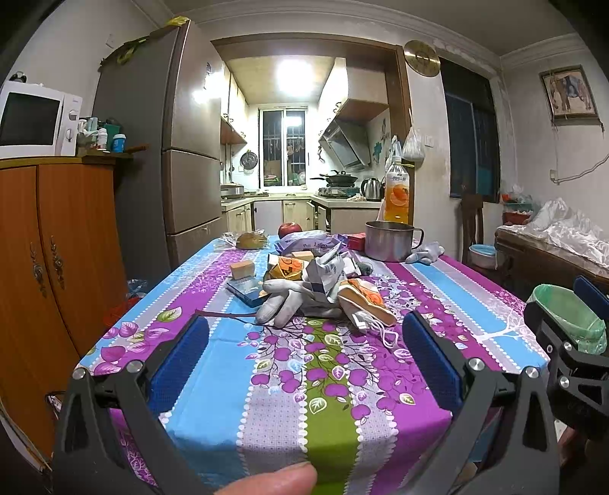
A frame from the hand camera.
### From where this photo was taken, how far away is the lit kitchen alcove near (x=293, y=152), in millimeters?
About 3608 mm.

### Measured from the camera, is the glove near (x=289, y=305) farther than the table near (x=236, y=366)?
Yep.

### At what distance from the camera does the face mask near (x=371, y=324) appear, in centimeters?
30.6 cm, roughly.

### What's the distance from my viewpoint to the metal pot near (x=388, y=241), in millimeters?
Roughly 601 mm.

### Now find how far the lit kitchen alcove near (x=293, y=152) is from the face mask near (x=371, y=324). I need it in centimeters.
Approximately 374.4 cm.

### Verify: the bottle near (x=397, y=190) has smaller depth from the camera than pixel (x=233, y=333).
Nope.

